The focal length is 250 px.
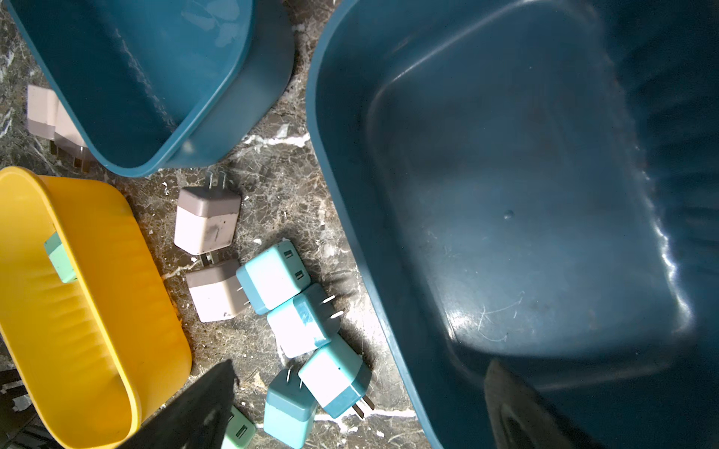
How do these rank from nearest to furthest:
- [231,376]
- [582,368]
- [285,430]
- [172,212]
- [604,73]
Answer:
1. [231,376]
2. [604,73]
3. [582,368]
4. [285,430]
5. [172,212]

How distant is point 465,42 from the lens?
0.153m

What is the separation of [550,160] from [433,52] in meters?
0.094

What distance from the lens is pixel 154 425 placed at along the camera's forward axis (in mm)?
64

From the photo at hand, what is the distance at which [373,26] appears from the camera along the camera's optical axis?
0.128m

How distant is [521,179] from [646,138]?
5.9cm

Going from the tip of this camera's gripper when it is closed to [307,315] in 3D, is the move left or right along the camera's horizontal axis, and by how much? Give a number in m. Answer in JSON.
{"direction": "left", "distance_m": 0.037}

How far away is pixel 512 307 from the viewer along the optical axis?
0.168 m

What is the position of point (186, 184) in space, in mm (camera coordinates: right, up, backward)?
(-162, 39, -241)

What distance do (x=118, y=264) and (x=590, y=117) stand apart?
0.373 m

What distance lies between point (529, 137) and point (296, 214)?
170mm

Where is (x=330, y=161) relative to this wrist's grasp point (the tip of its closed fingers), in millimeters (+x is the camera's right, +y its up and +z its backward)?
(-13, 82, -32)

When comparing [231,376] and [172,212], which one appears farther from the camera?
[172,212]

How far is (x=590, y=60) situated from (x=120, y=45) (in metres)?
0.364

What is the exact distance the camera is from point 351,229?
0.126 m

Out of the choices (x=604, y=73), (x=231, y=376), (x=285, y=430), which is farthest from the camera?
(x=285, y=430)

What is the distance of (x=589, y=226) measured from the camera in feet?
0.491

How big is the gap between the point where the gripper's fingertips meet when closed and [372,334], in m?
0.115

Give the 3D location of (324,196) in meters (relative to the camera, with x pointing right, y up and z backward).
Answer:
(-0.025, 0.024, -0.200)

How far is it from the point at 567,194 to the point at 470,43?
0.337 feet

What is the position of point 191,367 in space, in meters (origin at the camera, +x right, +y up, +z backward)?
(-0.178, -0.141, -0.273)

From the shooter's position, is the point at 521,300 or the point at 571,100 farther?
the point at 521,300

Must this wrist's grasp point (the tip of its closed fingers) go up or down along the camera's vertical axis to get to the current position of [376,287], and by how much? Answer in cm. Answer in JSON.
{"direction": "up", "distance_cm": 2.3}

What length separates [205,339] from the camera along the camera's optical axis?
263mm

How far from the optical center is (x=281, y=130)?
7.98 inches

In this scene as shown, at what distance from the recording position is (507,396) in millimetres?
80

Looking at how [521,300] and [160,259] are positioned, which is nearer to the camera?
[521,300]
